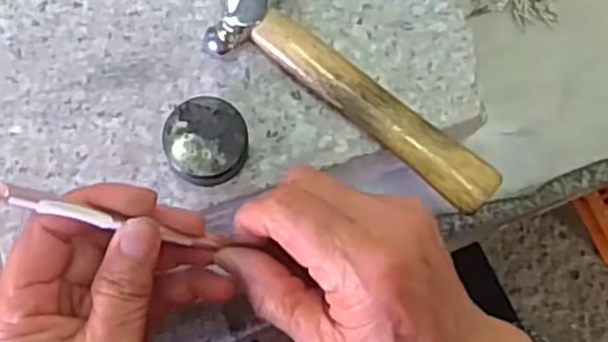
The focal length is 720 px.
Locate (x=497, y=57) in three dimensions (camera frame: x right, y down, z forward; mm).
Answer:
(116, -68, 441)

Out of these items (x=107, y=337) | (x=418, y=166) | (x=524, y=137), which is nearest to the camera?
(x=107, y=337)

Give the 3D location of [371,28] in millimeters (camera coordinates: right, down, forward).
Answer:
(33, -70, 357)

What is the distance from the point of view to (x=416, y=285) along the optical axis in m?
0.253

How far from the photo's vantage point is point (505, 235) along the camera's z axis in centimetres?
100.4

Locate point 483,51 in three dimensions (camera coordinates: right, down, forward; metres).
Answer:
(0.108, -0.072, 0.440)

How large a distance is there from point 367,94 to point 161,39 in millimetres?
104

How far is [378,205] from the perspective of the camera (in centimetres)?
26.3

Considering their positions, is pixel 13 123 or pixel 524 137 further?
pixel 524 137

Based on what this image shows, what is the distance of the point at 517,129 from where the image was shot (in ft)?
1.412

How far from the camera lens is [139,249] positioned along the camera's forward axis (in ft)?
0.865

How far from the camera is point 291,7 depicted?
1.176 ft

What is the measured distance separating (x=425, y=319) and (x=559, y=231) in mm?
807

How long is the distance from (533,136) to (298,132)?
16.1cm

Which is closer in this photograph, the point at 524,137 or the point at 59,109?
the point at 59,109

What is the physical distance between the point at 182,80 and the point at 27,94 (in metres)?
0.075

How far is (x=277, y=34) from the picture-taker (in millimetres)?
336

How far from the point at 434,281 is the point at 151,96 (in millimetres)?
164

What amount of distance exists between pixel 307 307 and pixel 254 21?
14.3cm

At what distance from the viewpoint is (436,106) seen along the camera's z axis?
1.152 ft

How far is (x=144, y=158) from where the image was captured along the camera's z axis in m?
0.336

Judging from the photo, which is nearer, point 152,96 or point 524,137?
point 152,96

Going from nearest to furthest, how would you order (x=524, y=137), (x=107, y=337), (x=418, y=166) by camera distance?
1. (x=107, y=337)
2. (x=418, y=166)
3. (x=524, y=137)
